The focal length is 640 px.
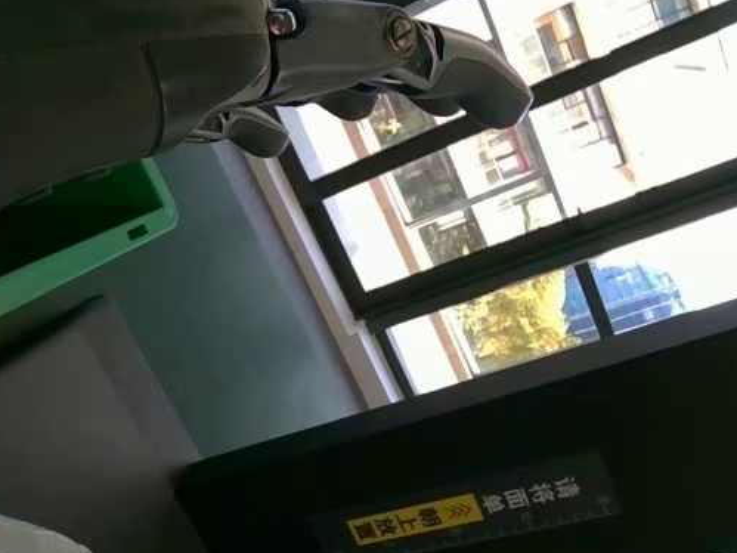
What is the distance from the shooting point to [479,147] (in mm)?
2945

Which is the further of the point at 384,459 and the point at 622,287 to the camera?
the point at 622,287

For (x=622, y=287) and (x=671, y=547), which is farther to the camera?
(x=622, y=287)

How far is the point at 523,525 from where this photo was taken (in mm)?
399

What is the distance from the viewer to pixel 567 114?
9.233 ft

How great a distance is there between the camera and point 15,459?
13.34 inches

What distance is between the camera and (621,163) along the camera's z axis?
2.83m

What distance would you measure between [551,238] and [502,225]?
0.23 meters

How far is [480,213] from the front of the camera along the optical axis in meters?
3.03

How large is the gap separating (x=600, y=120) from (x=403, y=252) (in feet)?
3.51

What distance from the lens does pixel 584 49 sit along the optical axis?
8.976 feet

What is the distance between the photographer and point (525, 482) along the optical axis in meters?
0.39

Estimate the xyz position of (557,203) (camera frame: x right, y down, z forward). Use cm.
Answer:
(86.8, -33.7, 294.7)

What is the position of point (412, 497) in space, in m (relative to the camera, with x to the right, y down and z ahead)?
(0.028, 0.142, 0.411)

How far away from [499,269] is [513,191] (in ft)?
1.24

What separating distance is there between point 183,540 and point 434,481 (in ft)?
0.60

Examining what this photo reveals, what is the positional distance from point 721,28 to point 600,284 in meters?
1.21

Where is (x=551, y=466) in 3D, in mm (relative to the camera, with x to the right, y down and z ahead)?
(109, 113, 381)

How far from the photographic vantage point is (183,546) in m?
0.44

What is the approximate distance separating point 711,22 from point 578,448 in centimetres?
276.7

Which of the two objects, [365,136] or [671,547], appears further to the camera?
[365,136]
